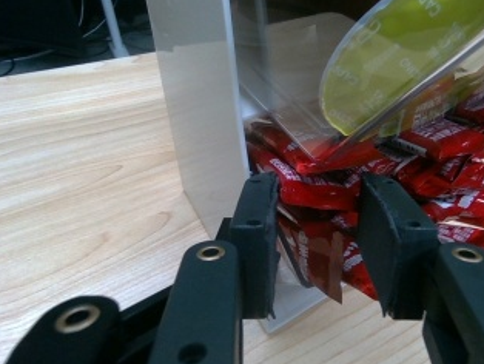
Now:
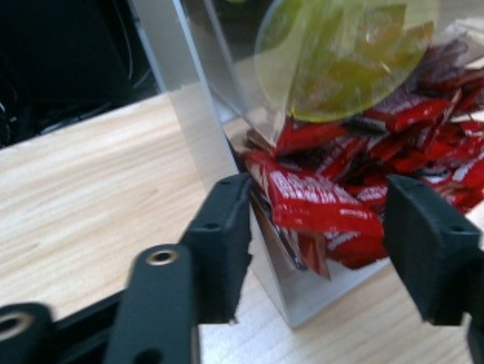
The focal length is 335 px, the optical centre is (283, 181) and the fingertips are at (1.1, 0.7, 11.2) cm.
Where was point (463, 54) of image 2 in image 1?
out of view
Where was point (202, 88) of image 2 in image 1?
[230, 73]
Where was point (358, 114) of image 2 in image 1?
[395, 135]
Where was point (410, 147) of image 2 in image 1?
[435, 173]
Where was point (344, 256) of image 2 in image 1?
[361, 281]
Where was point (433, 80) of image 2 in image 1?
[467, 108]
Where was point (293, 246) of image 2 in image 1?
[299, 261]
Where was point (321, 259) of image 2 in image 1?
[332, 280]
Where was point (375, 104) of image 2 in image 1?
[414, 126]
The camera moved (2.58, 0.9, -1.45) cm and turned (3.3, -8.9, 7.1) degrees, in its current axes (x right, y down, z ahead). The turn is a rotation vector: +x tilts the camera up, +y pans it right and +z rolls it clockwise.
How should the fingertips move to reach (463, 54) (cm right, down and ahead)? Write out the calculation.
Match in image 1: out of view, so can't triangulate
Depth by eye ≈ 12.6 cm
Right of the camera = (x - centre x) × depth / focal length = (463 - 283) × 12.6 / 335 = 6.8 cm
Down from the camera = (y - centre y) × depth / focal length = (54 - 181) × 12.6 / 335 = -4.8 cm
From the fingertips = (right, down, depth) - fingertips = (6.8, -4.8, 12.6) - (1.1, 0.7, 11.2) = (5.7, -5.5, 1.4) cm
Would closing now pinch that exact spot? no
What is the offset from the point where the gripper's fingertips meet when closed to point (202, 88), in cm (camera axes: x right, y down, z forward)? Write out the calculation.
Match in image 1: (230, 73)
Lens distortion: small
With the camera's turn undone = (230, 73) rotated by (-3.3, 8.9, -7.1) degrees = (271, 99)
Parallax in x = 271 - 202 = 69 px
Pixels from centre = 271 - 283 = -12 px
Depth = (focal length × move right - pixels from centre × move ahead) / parallax = (335 × 2.58 - (-12) × (-1.45)) / 69 = (864.3 - 17.4) / 69 = 846.9 / 69 = 12.3 cm
Right of the camera = (x - centre x) × depth / focal length = (202 - 283) × 12.3 / 335 = -3.0 cm
Down from the camera = (y - centre y) × depth / focal length = (88 - 181) × 12.3 / 335 = -3.4 cm
From the fingertips = (right, down, depth) - fingertips = (-3.0, -3.4, 12.3) - (1.1, 0.7, 11.2) = (-4.1, -4.1, 1.1) cm
Would closing now pinch that exact spot? no
